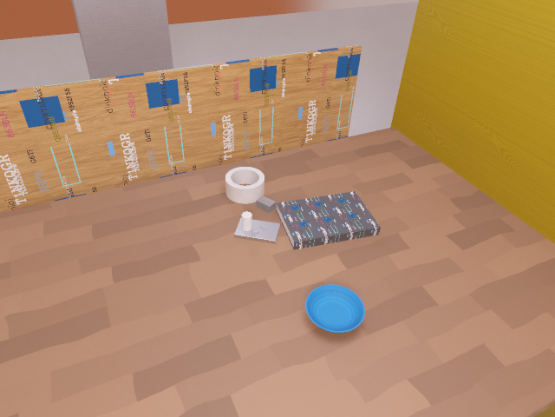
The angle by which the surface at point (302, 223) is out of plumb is 90°.
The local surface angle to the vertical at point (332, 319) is 90°.
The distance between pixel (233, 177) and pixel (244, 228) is 19.7 cm.
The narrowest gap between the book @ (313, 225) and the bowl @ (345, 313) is 14.2 cm.
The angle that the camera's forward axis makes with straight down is 51°.
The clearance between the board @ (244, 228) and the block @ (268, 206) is 4.5 cm.
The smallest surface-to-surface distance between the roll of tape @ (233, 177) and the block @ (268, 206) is 1.2 cm.
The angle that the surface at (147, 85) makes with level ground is 90°.
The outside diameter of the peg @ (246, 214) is 2.5 cm.
